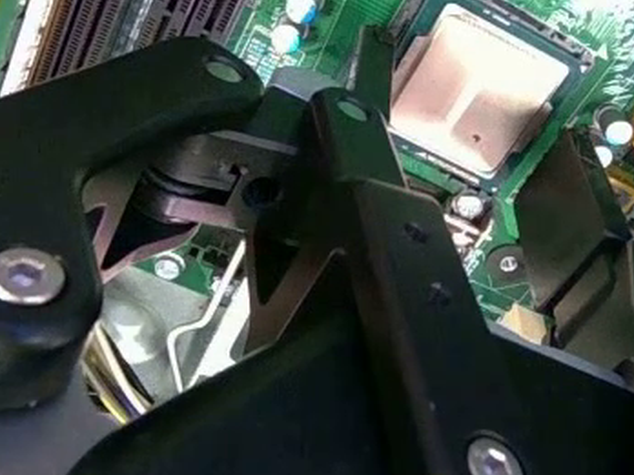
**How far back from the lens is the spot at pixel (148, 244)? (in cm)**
11.1

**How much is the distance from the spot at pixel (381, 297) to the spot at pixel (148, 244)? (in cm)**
4.5

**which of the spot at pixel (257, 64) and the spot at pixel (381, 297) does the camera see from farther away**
spot at pixel (257, 64)

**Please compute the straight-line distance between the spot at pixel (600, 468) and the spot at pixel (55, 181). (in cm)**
6.6

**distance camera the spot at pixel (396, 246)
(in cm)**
8.4

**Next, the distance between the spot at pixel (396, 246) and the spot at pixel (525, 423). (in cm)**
2.5

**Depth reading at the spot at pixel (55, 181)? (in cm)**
8.0

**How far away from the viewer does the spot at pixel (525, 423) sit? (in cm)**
7.0

